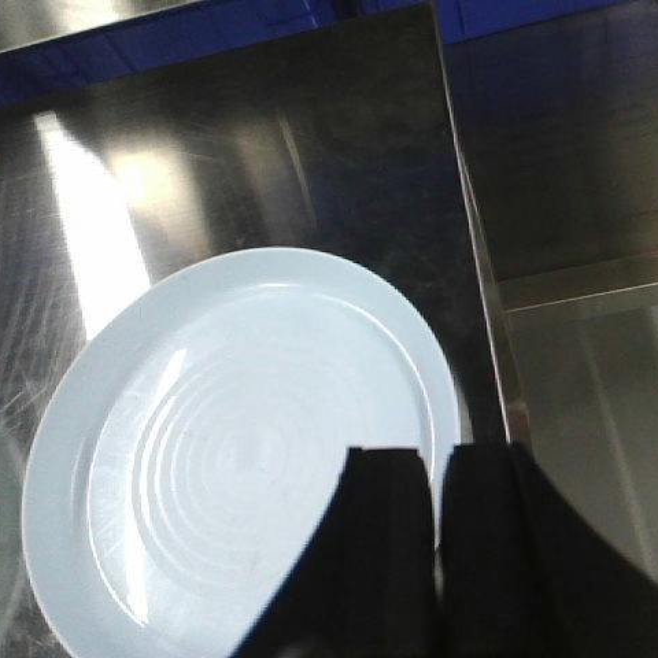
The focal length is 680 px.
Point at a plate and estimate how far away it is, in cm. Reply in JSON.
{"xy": [202, 424], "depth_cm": 30.2}
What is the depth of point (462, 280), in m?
0.31
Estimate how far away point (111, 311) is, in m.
0.34
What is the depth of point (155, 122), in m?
0.40
